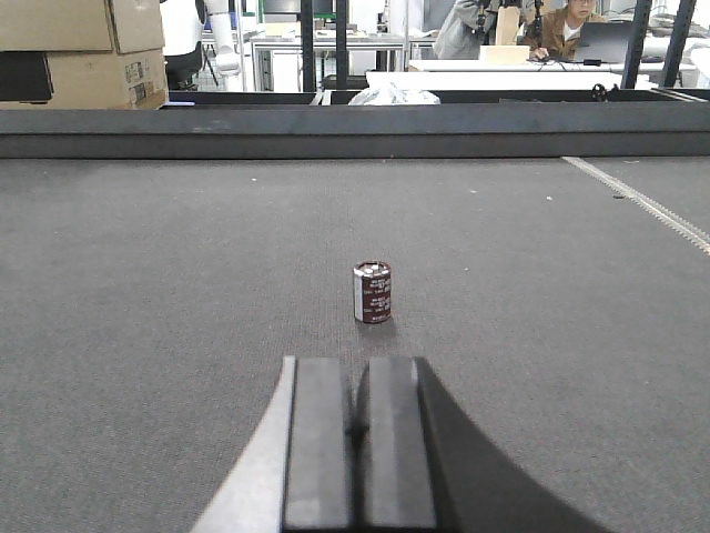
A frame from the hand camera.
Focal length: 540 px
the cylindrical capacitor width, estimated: 0.028 m
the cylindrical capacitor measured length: 0.049 m
